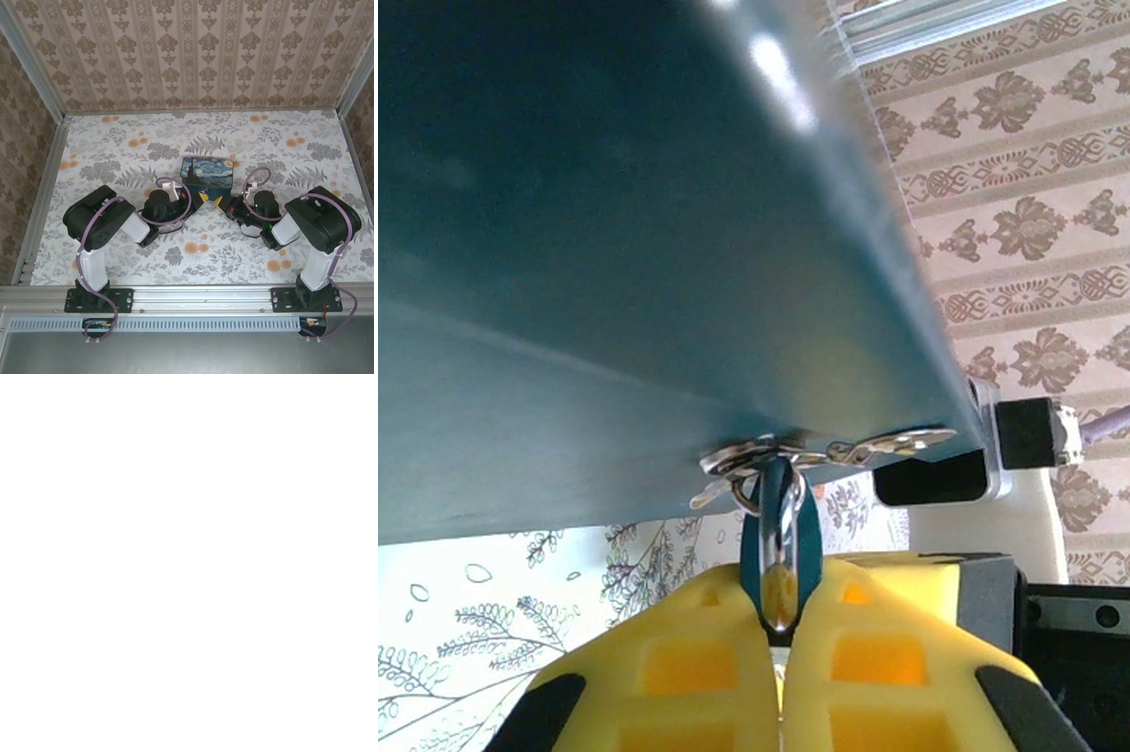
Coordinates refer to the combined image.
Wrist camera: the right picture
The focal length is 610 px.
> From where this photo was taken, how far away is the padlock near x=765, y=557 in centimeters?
Approximately 8.1 cm.
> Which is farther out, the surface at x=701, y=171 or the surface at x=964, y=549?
My answer is the surface at x=964, y=549.
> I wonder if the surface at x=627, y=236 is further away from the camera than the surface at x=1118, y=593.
No
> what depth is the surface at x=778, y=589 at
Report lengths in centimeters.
8.1 cm from the camera.
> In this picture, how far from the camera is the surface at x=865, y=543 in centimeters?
It's 43.1 cm away.
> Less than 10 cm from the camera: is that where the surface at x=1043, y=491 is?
No
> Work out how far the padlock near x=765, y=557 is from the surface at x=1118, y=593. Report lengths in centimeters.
Looks like 13.2 cm.
